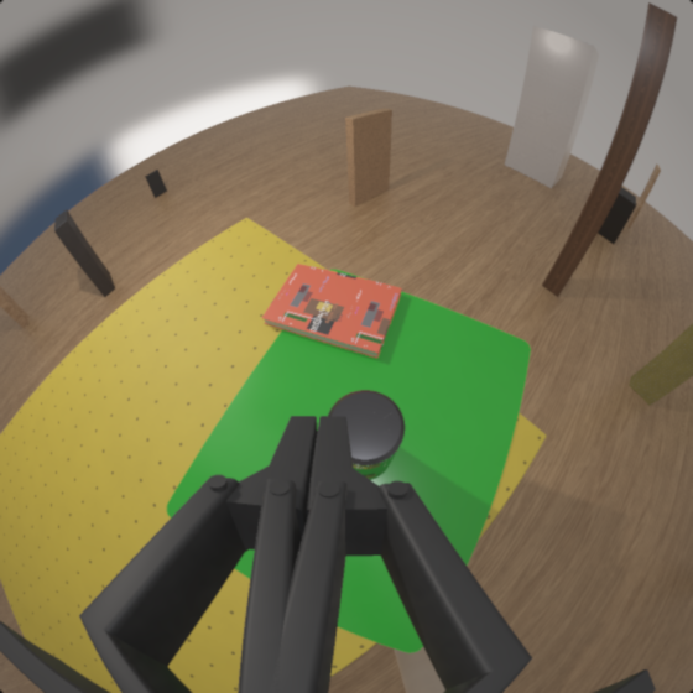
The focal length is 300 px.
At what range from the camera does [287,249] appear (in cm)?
54.5

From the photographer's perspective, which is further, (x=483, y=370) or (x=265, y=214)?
(x=265, y=214)

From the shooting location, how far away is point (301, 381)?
39.8cm

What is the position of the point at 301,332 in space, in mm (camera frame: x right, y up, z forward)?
(-65, 20, 433)

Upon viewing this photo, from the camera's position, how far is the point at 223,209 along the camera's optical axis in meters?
1.831

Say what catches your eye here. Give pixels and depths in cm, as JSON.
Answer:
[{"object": "can", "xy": [371, 430], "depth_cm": 23.8}, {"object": "book", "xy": [334, 308], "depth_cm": 44.1}]

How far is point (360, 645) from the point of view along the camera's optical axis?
22.0 centimetres

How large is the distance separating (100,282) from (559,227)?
3040 millimetres

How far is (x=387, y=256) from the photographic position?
147.6 centimetres

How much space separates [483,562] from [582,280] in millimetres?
1578

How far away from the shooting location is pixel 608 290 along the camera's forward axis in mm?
1343

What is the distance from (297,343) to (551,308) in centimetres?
139.6

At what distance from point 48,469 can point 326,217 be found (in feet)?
5.690

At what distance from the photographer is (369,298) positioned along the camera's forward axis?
44.8 cm

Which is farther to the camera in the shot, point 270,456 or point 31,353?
point 31,353

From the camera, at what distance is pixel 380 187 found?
177.5 centimetres

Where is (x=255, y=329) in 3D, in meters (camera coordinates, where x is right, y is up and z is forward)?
(-0.139, 0.025, 0.448)

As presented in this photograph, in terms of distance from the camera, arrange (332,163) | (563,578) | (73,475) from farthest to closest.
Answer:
(332,163) → (563,578) → (73,475)
